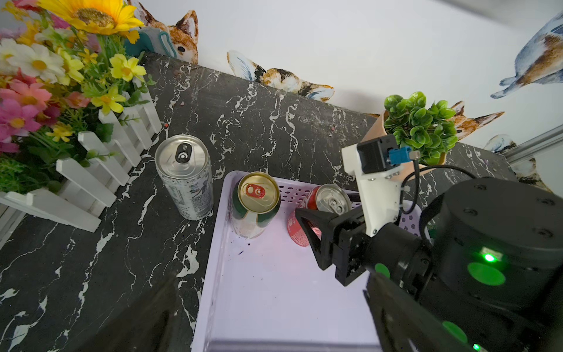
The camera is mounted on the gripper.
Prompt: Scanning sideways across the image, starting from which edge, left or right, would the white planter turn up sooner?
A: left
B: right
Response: A

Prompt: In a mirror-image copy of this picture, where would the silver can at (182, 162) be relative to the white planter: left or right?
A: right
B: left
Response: B

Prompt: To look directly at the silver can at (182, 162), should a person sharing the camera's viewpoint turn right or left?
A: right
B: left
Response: B

